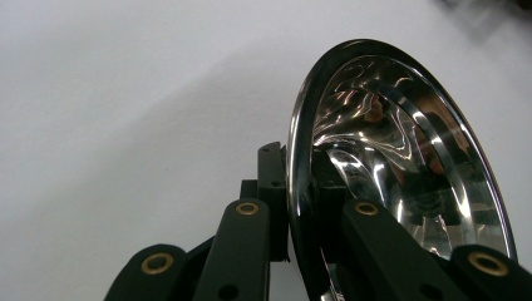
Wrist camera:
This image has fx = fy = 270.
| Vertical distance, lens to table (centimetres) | 15.1 |
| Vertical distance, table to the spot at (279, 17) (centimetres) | 0.0 |
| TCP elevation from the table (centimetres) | 4.7 |
